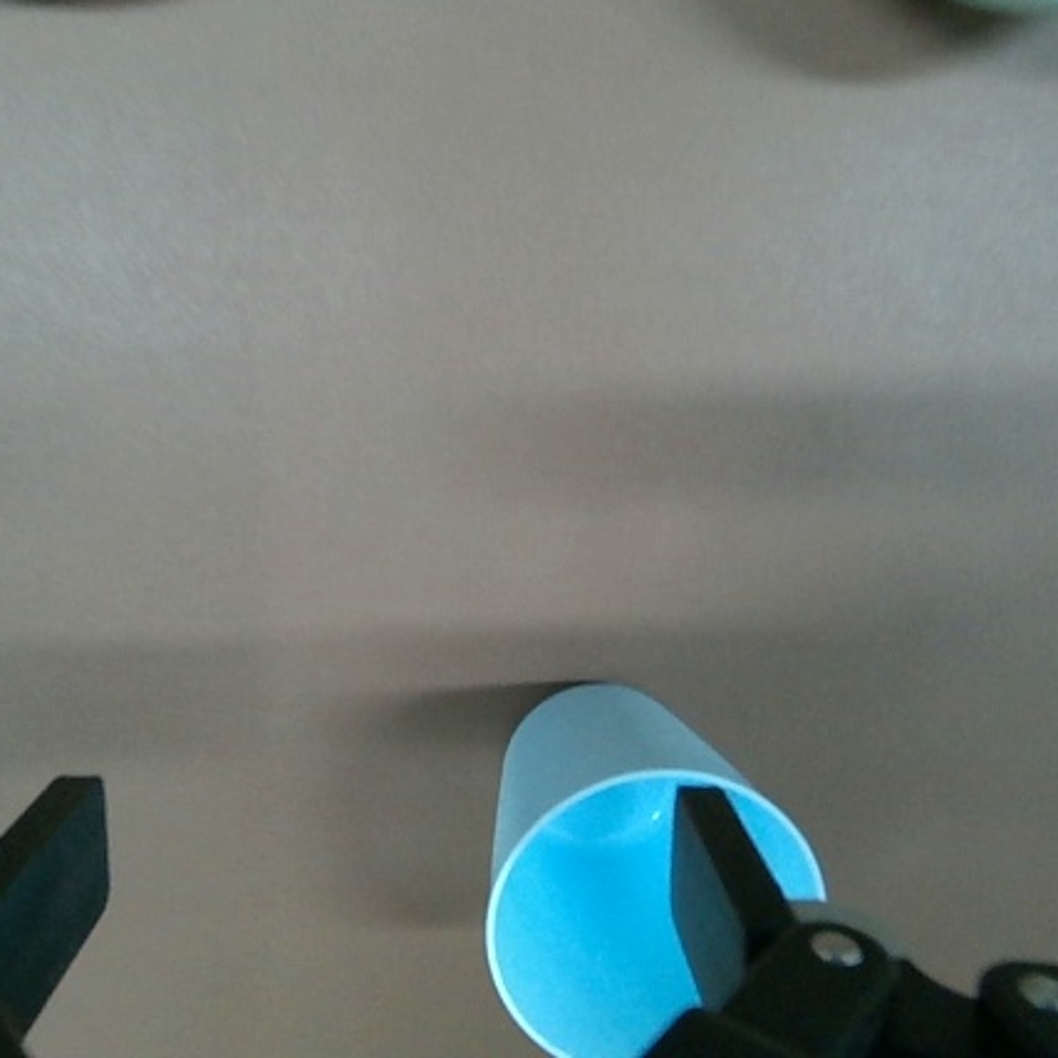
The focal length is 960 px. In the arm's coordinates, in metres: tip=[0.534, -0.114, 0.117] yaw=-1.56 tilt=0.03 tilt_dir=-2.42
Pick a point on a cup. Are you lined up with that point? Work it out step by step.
Cup: pixel (588, 970)
Spot straight below the gripper: (410, 635)
Gap right in the picture ≈ 0.045 m
Gap up in the picture ≈ -0.073 m
Picture right, in the arm's axes = (cos(yaw), sin(yaw)) = (cos(-1.56), sin(-1.56)) = (0.011, -1.000)
Picture up, in the arm's axes = (-sin(yaw), cos(yaw)) = (1.000, 0.011)
Move = gap right · picture right + gap up · picture up = 0.045 · (0.011, -1.000) + (-0.073) · (1.000, 0.011) = (-0.073, -0.046) m
Goal = tip + move = (0.534, -0.114) + (-0.073, -0.046) = (0.461, -0.160) m
Distance to move = √((-0.073)² + (-0.046)²) = 0.086 m
Lined up (within 0.02 m)? 0.086 ≥ 0.02, so no
